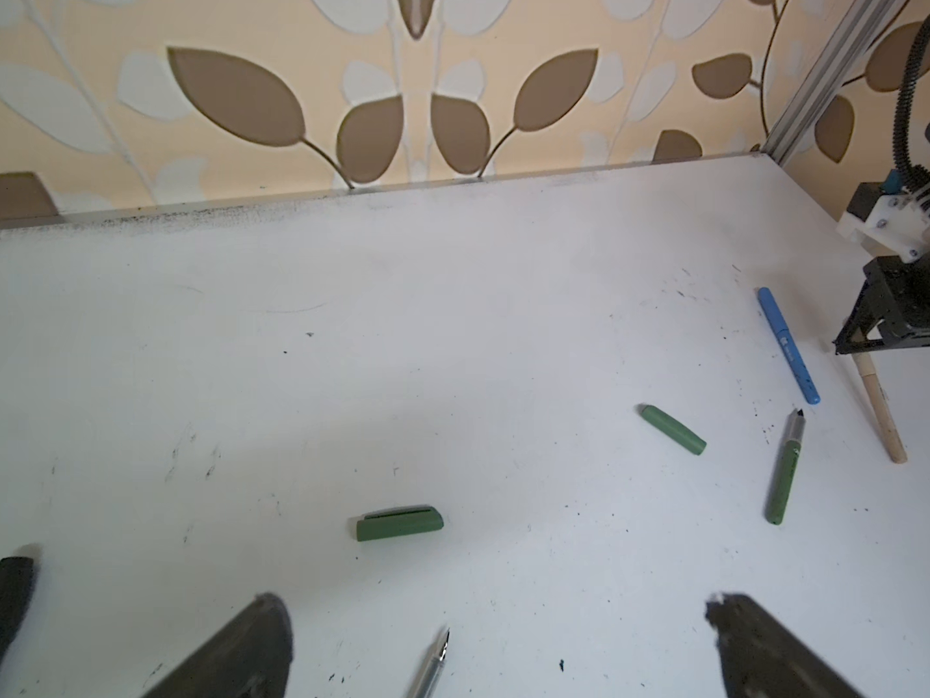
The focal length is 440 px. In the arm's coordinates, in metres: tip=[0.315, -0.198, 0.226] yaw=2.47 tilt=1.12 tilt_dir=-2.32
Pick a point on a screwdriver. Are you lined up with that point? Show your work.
Screwdriver: at (2, 602)
Going straight down, the gripper lands at: (440, 690)
Offset right in the picture ≈ -0.246 m
Offset up in the picture ≈ 0.036 m
Picture right, in the arm's axes = (cos(yaw), sin(yaw)) = (cos(2.47), sin(2.47)) = (-0.783, 0.622)
Picture up, in the arm's axes = (-sin(yaw), cos(yaw)) = (-0.622, -0.783)
Move = offset right * picture right + offset up * picture up = -0.246 * (-0.783, 0.622) + 0.036 * (-0.622, -0.783) = (0.170, -0.181) m
Target = tip + move = (0.315, -0.198) + (0.170, -0.181) = (0.485, -0.379) m
Distance to move = sqrt(0.170^2 + (-0.181)^2) = 0.248 m
Lined up (within 0.02 m)? 0.248 >= 0.02, so no
